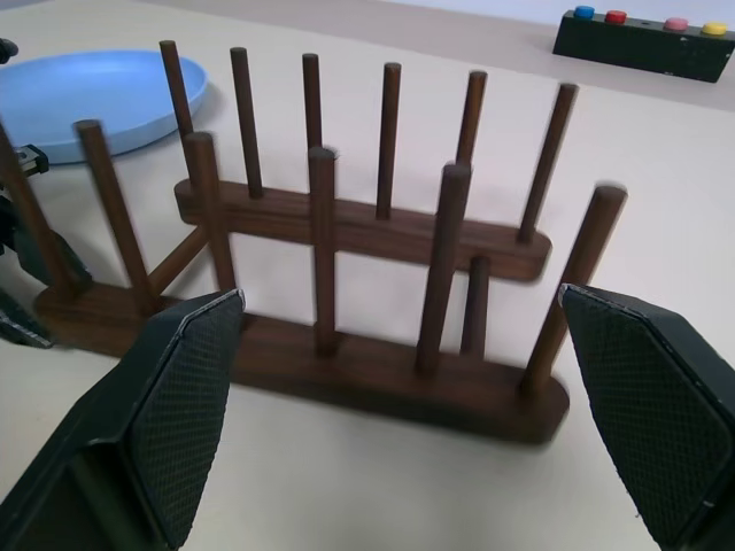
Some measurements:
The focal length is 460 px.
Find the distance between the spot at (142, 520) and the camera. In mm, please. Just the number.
62
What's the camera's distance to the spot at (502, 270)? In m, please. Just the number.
0.238
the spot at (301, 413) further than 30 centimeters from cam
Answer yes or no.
No.
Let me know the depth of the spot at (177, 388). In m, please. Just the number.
0.069
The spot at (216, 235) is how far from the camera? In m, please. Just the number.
0.162
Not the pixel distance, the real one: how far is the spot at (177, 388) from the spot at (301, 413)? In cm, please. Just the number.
11.6
